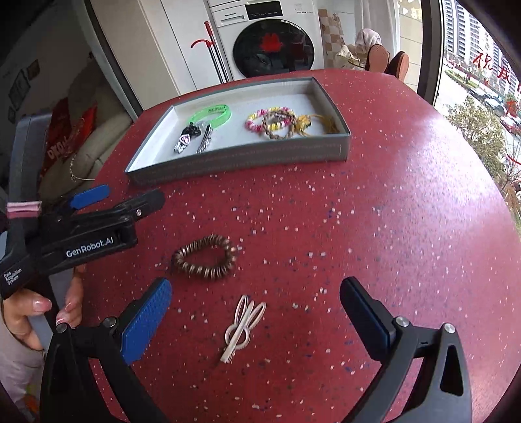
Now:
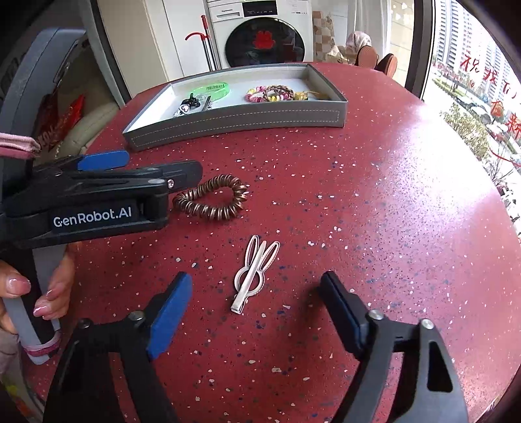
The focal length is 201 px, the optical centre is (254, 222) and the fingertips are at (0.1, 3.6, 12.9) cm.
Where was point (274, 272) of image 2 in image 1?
[259, 329]
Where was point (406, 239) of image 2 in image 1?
[395, 299]
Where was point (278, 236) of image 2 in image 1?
[265, 297]
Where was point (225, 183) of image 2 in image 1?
[217, 242]
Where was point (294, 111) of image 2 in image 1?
[293, 149]
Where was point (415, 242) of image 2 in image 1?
[404, 302]
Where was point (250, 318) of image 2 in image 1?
[237, 367]
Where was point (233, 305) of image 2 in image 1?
[223, 357]
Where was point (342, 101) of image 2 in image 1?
[344, 134]
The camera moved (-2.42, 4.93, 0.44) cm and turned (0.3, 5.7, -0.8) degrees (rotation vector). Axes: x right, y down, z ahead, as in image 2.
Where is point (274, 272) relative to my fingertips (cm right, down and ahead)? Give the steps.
Match in image 1: (259, 329)
Lens distortion: too large to triangulate
Estimated depth: about 13.0 cm
Right of the camera: about 1.3 cm
Down from the camera: about 3.4 cm
Offset = (right, down, depth) - fingertips = (1.3, 3.4, 13.0) - (0.1, 3.6, 12.9) = (1.2, -0.2, 0.1) cm
If I closed now, would that point be between the fingertips? yes
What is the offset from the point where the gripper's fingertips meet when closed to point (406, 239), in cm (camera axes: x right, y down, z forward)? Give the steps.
Match in image 1: (395, 299)
Lens distortion: too large to triangulate
Estimated depth: about 12.7 cm
Right of the camera: about 12.2 cm
Down from the camera: about 1.4 cm
Offset = (right, down, depth) - fingertips = (12.2, 1.4, 12.7) - (0.1, 3.6, 12.9) = (12.1, -2.2, -0.2) cm
If I closed now, would that point be between the fingertips? no
